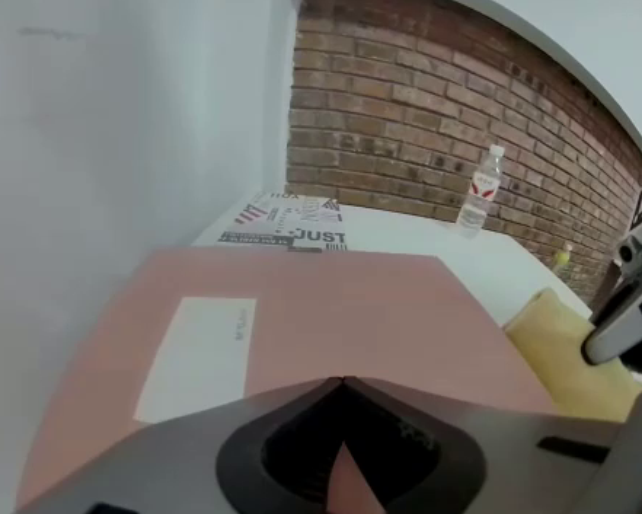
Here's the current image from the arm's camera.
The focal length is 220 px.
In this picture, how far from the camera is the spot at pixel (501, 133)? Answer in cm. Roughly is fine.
59
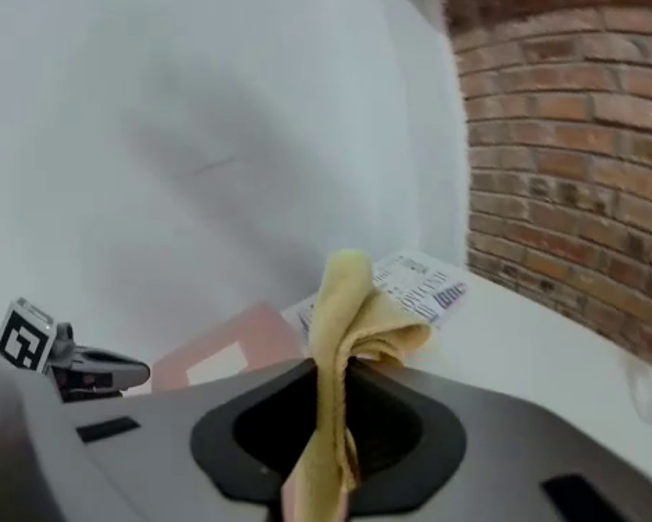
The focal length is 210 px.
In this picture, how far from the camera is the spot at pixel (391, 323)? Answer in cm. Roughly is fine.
11
